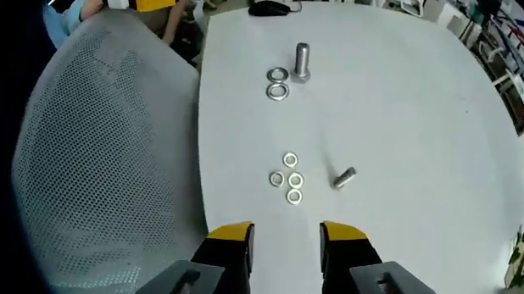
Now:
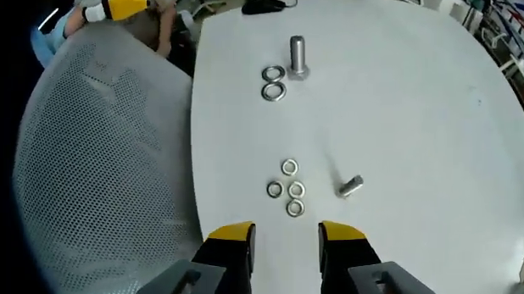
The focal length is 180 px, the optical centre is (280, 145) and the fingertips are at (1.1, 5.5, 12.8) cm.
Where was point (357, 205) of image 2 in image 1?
[350, 196]
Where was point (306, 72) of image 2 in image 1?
[308, 75]
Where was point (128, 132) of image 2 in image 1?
[135, 119]
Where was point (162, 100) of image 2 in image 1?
[168, 90]
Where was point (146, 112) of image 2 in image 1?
[152, 101]
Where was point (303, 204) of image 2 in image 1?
[301, 194]
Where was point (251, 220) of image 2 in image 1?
[250, 220]
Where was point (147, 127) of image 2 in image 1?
[153, 116]
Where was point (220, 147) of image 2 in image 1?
[225, 139]
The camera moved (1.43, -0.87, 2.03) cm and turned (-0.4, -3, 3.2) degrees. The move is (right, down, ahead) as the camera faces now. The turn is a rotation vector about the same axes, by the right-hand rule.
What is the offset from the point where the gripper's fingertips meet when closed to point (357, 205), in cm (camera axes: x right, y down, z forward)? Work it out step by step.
Match in image 1: (350, 196)
Lens distortion: too large to triangulate
Depth ≈ 17.6 cm
Right of the camera ≈ 8.4 cm
Down from the camera ≈ 6.6 cm
Offset = (right, down, depth) - fingertips = (8.4, 6.6, 17.6) - (1.1, 5.5, 12.8) = (7.3, 1.1, 4.8) cm
Between the fingers? no
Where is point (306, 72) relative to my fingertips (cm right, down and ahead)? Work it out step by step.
Match in image 1: (308, 75)
Lens distortion: small
Corrected for the turn = (308, 75) rotated by (0.4, 3, -3.2) degrees = (314, 71)
Shift in x = 314 - 306 = 8 px, too small to triangulate
Depth ≈ 24.7 cm
Right of the camera ≈ 3.9 cm
Down from the camera ≈ -10.6 cm
Offset = (right, down, depth) - fingertips = (3.9, -10.6, 24.7) - (1.1, 5.5, 12.8) = (2.8, -16.1, 11.9) cm
Between the fingers? no
